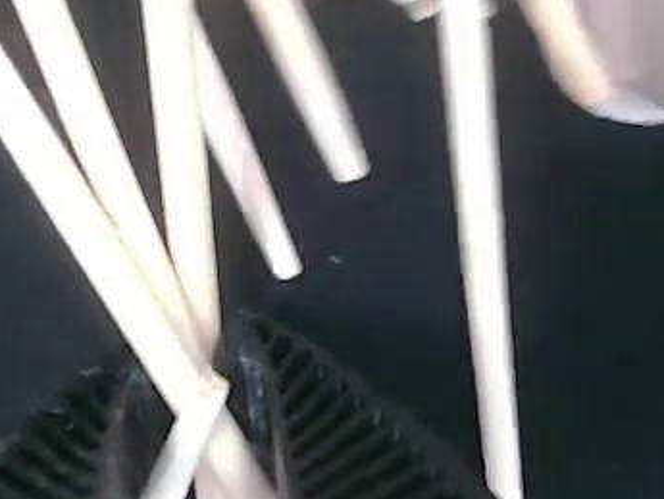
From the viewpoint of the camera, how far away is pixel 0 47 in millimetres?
118

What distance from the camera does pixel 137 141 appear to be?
128mm

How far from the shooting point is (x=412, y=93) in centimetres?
13.6

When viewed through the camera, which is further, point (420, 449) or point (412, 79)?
point (412, 79)

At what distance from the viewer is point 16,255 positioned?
0.13 metres

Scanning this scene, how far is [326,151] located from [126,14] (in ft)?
0.12

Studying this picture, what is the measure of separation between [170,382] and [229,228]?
2.7cm

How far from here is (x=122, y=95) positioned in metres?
0.12

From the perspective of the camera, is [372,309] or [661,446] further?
[661,446]

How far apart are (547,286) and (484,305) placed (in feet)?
0.04

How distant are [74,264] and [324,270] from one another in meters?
0.04

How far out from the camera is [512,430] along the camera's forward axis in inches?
6.48

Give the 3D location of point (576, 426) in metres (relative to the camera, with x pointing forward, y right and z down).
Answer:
(0.168, 0.045, 0.032)

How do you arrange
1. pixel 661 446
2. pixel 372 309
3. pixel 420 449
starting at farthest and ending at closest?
pixel 661 446
pixel 372 309
pixel 420 449

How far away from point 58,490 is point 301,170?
6.3cm

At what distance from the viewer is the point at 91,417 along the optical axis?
4.13 inches

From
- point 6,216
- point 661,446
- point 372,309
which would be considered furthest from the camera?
point 661,446

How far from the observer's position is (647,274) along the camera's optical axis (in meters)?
0.16

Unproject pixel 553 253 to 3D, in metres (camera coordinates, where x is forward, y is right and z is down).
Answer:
(0.153, 0.037, 0.001)

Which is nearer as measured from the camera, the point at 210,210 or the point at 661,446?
the point at 210,210

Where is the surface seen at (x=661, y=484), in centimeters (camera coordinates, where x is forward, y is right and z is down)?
(17.9, 6.3, 4.5)

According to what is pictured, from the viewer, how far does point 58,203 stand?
0.410 feet
